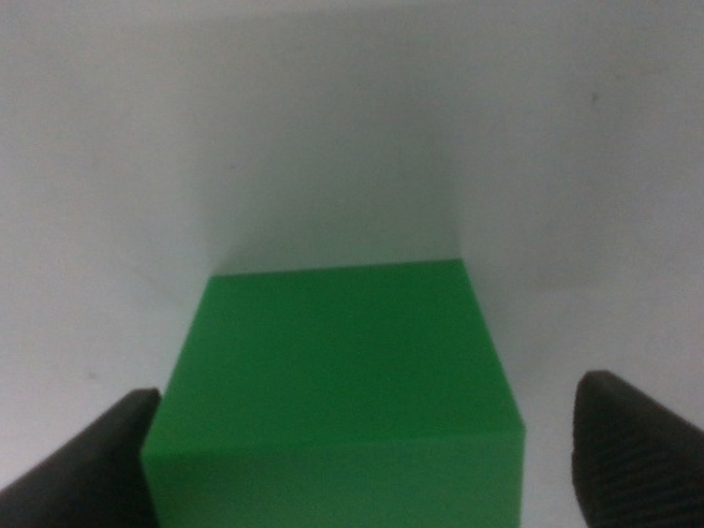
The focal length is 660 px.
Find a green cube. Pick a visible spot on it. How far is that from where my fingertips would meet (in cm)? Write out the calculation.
Where the fingertips would meet: pixel (376, 437), depth ≈ 11.9 cm
Green cube: pixel (336, 424), depth ≈ 9.0 cm
Ahead = object depth - fingertip depth = 9.0 - 11.9 = -2.9 cm
Right of the fingertips ≈ -0.6 cm
Down from the fingertips ≈ -0.9 cm
Total distance = √(ahead² + right² + down²) = √((-2.9)² + (-0.6)² + (-0.9)²) = 3.1 cm
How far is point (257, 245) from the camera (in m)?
0.126
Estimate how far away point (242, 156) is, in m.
0.118
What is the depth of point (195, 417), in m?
0.092
